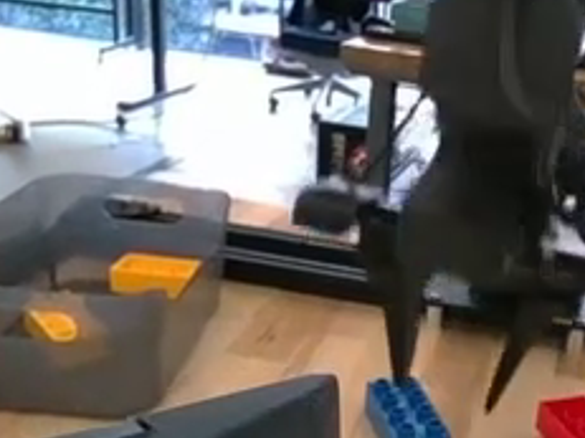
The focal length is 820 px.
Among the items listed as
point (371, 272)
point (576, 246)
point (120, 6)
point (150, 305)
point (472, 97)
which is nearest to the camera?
point (472, 97)

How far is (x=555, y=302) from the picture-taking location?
0.378 m

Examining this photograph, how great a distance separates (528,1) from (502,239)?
0.094 m

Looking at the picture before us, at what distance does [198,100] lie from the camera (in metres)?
4.699

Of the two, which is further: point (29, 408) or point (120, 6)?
point (120, 6)

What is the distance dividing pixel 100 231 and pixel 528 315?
0.376 meters

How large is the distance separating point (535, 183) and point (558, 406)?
191 mm

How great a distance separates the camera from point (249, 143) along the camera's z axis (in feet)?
12.949

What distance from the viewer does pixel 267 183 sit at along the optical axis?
3441 millimetres

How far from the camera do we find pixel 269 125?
4238mm

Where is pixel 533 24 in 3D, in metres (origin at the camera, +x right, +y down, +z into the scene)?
(0.089, -0.072, 0.296)

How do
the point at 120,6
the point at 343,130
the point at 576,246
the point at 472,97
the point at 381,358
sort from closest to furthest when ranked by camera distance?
the point at 472,97, the point at 576,246, the point at 381,358, the point at 343,130, the point at 120,6

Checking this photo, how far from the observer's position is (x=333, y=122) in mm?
2682

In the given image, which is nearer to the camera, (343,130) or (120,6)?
(343,130)

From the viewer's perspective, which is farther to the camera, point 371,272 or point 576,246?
point 371,272

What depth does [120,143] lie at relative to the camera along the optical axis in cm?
392.6

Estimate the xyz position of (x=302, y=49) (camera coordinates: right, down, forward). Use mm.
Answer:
(67, -759, 3784)

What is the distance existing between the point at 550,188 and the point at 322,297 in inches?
12.84

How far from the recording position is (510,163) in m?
0.340

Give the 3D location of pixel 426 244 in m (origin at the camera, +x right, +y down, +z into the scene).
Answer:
(0.057, 0.011, 0.343)

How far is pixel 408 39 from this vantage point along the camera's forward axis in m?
2.090

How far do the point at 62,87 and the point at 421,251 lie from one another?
14.228ft

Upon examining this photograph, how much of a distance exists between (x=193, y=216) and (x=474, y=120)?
0.361m
